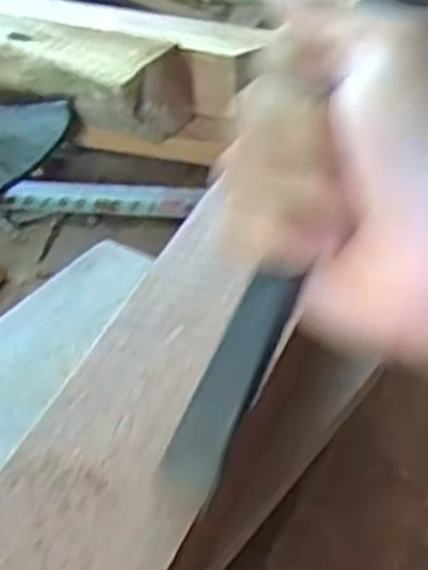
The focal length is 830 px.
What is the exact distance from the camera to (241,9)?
0.59 m

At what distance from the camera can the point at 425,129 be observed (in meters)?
0.23

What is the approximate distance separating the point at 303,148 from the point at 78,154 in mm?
280

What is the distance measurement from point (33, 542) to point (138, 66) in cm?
27.2

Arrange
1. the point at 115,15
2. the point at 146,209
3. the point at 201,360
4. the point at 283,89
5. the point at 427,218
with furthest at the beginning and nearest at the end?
1. the point at 115,15
2. the point at 146,209
3. the point at 201,360
4. the point at 283,89
5. the point at 427,218

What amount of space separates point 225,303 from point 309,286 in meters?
0.06

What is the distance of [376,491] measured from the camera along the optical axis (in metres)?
0.31

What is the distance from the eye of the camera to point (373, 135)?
0.24 metres

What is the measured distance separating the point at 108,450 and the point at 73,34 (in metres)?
0.29

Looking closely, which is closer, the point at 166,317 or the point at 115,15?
the point at 166,317

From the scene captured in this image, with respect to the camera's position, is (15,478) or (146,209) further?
(146,209)

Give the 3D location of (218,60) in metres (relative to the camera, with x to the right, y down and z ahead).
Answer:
(0.003, -0.121, 0.458)

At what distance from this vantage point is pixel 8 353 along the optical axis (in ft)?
1.10

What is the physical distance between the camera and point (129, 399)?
274 mm

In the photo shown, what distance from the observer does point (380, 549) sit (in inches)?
12.19

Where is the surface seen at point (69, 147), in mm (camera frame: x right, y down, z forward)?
(-84, -80, 502)

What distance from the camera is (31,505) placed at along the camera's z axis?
24.6 cm

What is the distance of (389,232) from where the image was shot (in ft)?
0.76

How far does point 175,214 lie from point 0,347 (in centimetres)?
13.1

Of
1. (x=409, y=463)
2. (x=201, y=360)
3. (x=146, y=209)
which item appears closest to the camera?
(x=201, y=360)

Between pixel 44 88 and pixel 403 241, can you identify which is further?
pixel 44 88

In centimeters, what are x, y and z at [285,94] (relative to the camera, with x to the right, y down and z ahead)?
(2.1, -5.6, 24.8)

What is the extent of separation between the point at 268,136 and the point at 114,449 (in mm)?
106
